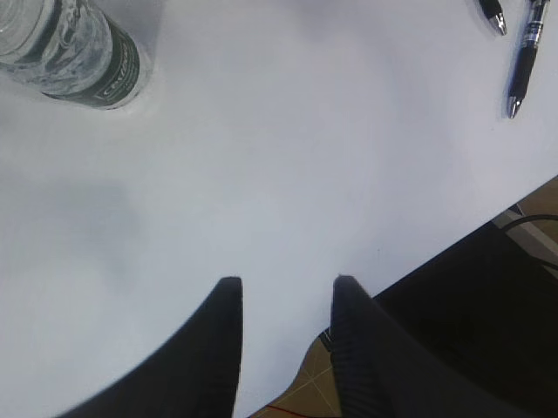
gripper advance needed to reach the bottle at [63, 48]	123 millimetres.
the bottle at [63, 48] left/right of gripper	Left.
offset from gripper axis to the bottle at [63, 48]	110 millimetres to the left / 63 millimetres up.
